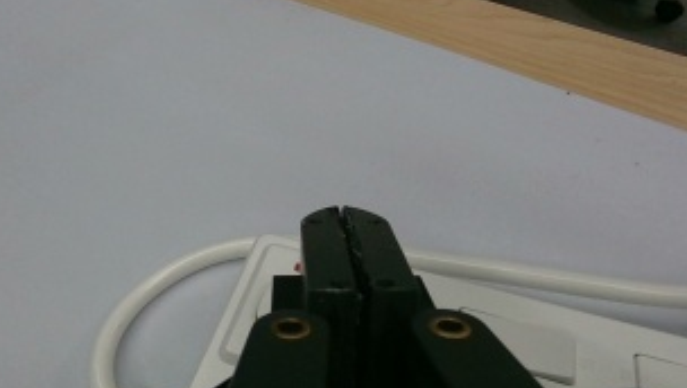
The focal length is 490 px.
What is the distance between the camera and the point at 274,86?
0.236 meters

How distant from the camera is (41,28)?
0.267m

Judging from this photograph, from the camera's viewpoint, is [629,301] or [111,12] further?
[111,12]

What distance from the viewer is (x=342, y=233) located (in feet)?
0.313

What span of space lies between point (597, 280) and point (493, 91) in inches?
4.45

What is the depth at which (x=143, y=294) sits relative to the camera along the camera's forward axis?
6.04 inches

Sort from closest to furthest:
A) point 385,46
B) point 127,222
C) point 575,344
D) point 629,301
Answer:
point 575,344 → point 629,301 → point 127,222 → point 385,46

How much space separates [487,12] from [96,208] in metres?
0.262

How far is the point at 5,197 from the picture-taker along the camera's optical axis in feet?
0.609

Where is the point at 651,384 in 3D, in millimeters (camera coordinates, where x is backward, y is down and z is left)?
(-124, 46, -74)

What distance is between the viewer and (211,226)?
0.180 m

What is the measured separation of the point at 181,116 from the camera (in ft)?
0.724

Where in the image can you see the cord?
(129, 305)

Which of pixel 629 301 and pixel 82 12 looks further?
pixel 82 12

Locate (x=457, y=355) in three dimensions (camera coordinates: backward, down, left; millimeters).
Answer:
(-65, 21, -15)

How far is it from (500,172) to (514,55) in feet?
0.394

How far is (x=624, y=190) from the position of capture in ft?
0.653

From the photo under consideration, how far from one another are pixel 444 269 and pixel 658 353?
5.8 centimetres
